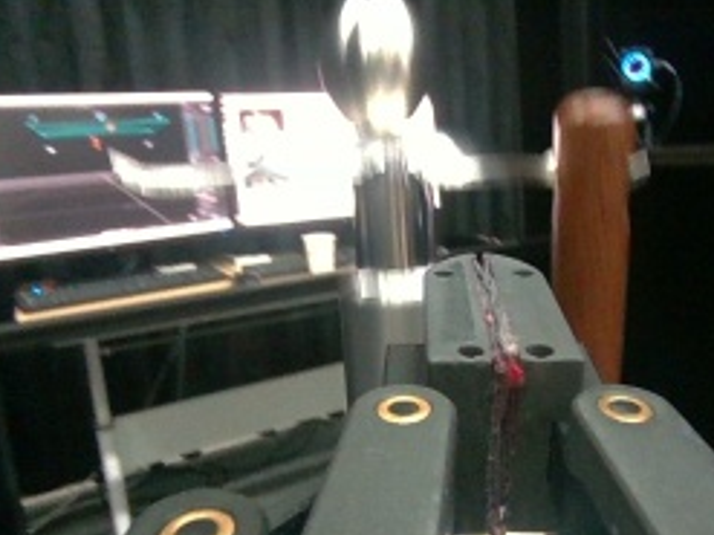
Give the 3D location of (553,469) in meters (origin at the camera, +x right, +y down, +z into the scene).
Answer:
(0.025, 0.026, 0.078)

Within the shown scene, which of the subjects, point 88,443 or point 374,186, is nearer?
point 374,186

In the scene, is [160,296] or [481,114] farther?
[481,114]

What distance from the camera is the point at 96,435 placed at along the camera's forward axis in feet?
5.273

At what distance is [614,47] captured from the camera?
1.448 meters

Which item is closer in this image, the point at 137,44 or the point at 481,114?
the point at 137,44

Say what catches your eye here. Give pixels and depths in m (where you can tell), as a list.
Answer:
- post [385,247]: 0.175 m
- wooden handle [588,218]

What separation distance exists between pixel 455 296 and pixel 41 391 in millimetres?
2133

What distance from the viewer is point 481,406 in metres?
0.080

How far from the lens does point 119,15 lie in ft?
6.155

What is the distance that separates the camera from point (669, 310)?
1403 millimetres

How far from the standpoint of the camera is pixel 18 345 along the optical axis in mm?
1023

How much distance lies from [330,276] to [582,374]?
1183 millimetres

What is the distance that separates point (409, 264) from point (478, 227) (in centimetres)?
243.7

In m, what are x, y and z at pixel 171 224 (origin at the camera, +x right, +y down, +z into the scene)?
(-0.451, -0.106, 1.608)

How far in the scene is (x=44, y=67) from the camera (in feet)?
5.962

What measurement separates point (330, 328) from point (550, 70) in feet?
3.646

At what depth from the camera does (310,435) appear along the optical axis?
235.3 cm
